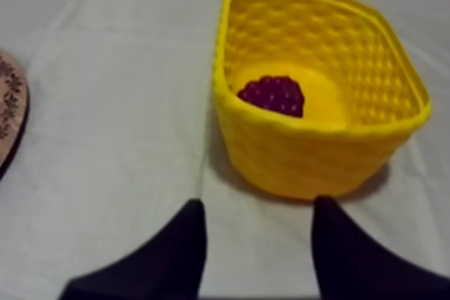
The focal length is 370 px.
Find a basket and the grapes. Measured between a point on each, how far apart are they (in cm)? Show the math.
Basket: at (306, 159), depth ~ 27.2 cm
Grapes: at (273, 95), depth ~ 35.1 cm
Offset across the image ~ 5.9 cm
Depth offset = 35.1 - 27.2 = 7.9 cm
Total distance = sqrt(offset across the image**2 + depth offset**2) = sqrt(5.9**2 + 7.9**2) = 9.9 cm
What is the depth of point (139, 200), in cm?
29.2
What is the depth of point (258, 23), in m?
0.407
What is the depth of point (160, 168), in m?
0.319
